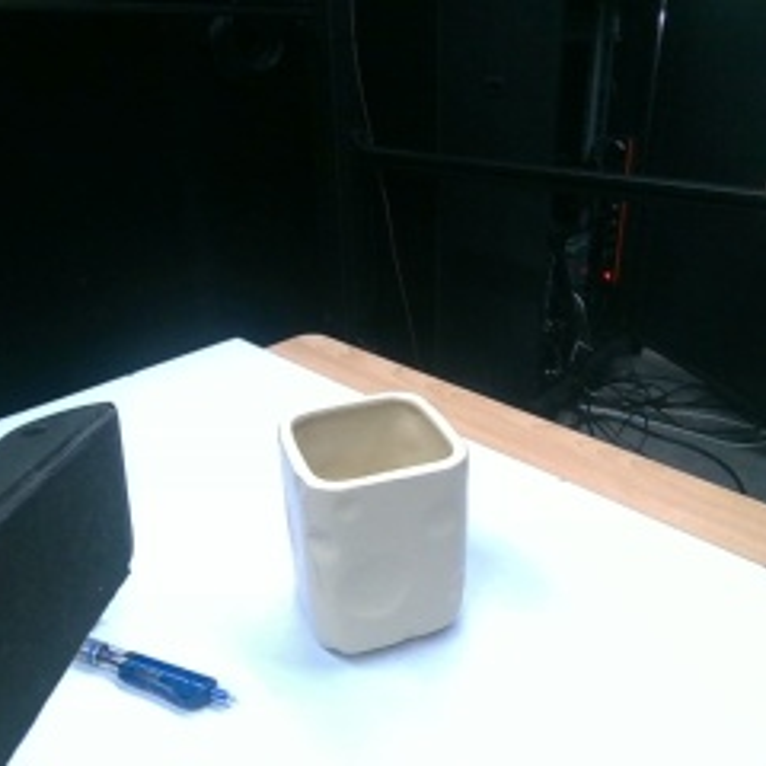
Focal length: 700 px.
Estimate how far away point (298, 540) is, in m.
0.345
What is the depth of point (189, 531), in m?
0.450
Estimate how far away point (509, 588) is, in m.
0.397
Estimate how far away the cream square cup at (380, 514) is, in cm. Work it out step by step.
Physical size ≈ 12.4 cm
Opposite edges: (365, 399), (398, 639)
Size in pixels = √((398 − 365)² + (639 − 399)²) = 242 px
Distance from the camera = focal length × physical size ÷ size in pixels = 700 × 12.4 ÷ 242 = 35.9 cm
